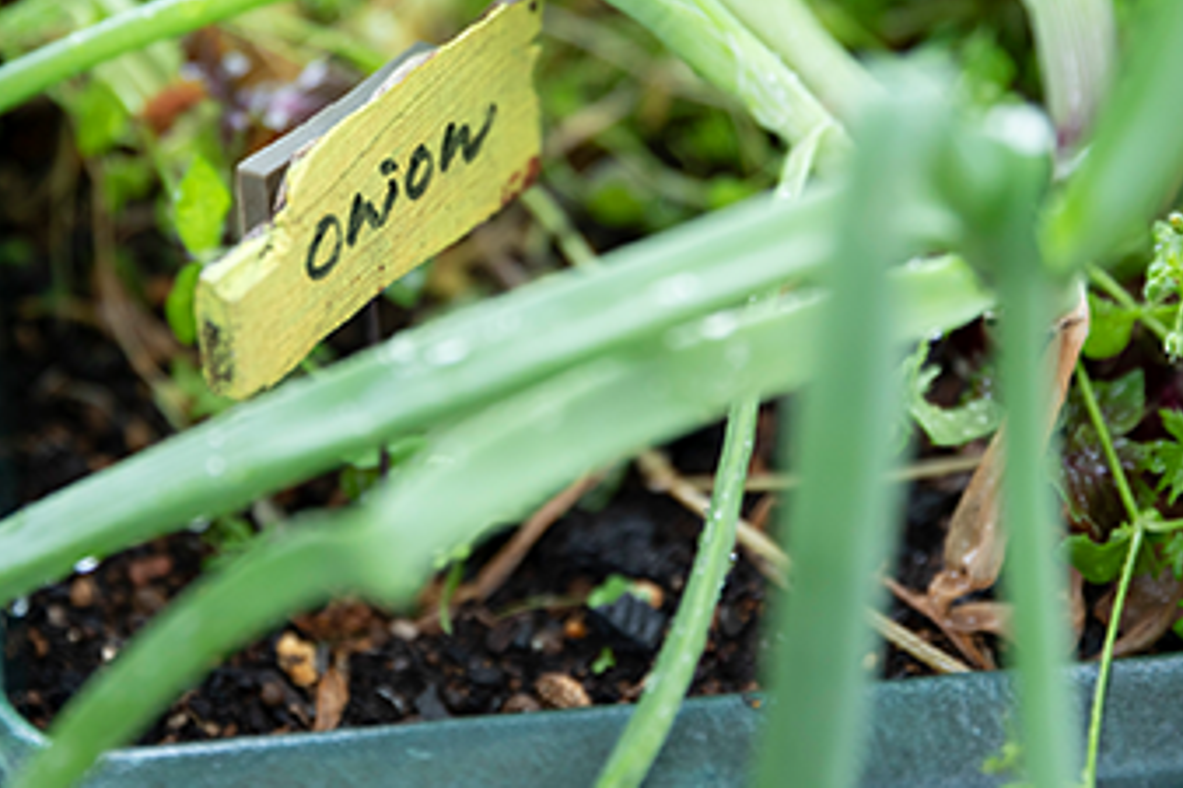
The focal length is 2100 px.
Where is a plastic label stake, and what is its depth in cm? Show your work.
Location: (372, 194)
Endpoints: (204, 358), (540, 29)
Span in the image = sqrt((540 - 204)**2 + (358 - 29)**2) = 470 px
True span ~ 7.5 cm
Depth = focal length * true span / span in the image = 2100 * 7.5 / 470 = 33.5 cm
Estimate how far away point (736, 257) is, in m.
0.25
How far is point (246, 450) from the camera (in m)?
0.25
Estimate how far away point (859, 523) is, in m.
0.23
